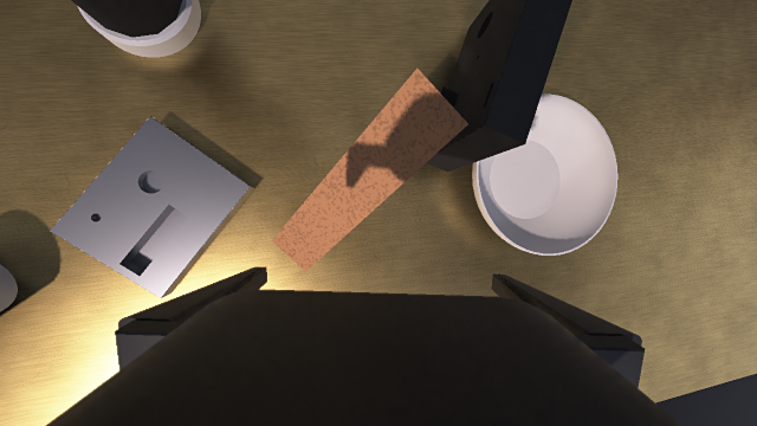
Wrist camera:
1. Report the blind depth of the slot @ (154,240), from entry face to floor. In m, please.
0.014
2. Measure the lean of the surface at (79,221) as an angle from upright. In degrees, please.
90
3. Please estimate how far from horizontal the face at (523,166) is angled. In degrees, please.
0
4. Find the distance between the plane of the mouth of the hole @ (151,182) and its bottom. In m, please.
0.006
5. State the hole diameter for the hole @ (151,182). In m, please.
0.020
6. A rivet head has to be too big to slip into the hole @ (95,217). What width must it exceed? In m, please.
0.007
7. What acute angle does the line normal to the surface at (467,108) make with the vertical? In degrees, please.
90
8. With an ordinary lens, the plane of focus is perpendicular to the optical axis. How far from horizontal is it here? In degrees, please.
10
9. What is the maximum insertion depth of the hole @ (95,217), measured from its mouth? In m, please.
0.005
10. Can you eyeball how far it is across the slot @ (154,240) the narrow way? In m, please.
0.019
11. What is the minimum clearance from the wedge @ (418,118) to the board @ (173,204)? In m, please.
0.043
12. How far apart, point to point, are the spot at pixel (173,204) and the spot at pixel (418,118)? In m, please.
0.223
